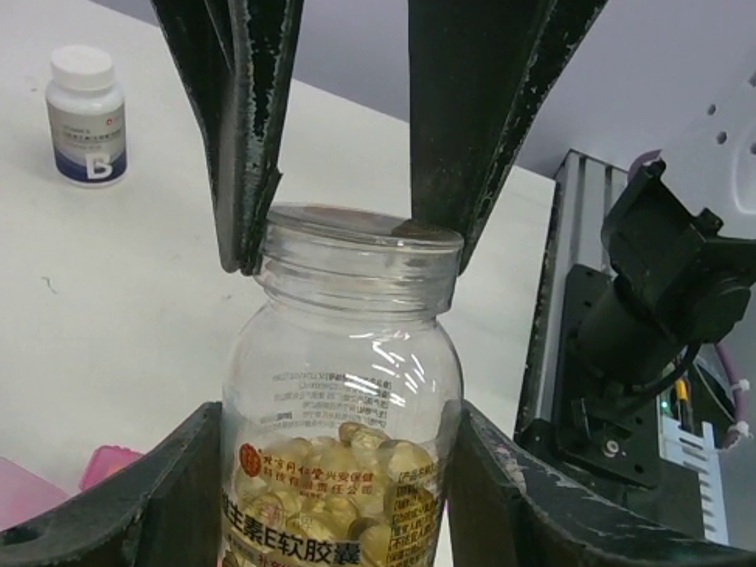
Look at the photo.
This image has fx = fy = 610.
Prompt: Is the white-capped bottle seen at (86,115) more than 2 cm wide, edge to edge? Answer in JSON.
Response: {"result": true}

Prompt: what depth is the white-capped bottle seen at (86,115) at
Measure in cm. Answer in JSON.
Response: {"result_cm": 40.1}

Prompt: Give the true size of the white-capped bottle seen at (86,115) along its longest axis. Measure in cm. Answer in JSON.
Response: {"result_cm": 9.1}

